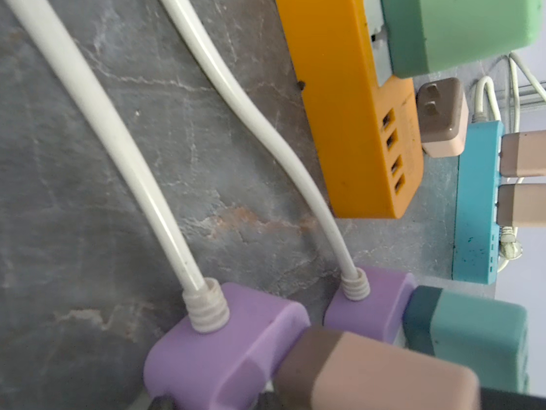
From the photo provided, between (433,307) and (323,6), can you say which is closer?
(323,6)

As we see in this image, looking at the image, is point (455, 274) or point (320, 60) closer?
point (320, 60)

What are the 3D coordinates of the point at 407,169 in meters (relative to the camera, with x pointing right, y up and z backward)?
(0.064, 0.016, -0.184)

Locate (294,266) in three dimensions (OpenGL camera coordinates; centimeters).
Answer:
(0.9, -2.8, -16.2)

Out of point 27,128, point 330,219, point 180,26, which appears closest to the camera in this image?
point 27,128

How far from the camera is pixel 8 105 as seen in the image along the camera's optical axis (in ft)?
0.223

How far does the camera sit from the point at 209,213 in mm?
119

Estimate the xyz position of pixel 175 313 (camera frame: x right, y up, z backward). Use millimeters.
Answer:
(-33, -35, -106)

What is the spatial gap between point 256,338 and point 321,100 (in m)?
0.106

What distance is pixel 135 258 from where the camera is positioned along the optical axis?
94 millimetres

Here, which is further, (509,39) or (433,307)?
(433,307)

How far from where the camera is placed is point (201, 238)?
115 millimetres

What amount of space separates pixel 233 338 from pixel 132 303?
0.106 ft

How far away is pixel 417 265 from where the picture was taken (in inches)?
12.07

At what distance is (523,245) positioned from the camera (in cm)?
70.9

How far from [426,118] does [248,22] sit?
190mm

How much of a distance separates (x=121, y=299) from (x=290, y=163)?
8.3cm

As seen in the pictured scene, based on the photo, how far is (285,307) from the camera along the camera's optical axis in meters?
0.104

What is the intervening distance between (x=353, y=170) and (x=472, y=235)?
0.930ft

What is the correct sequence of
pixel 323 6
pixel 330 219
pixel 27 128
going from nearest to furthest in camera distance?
pixel 27 128 < pixel 323 6 < pixel 330 219

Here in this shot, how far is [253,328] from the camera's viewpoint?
0.098 meters

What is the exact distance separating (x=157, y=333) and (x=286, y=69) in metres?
0.117

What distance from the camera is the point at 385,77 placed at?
159 mm
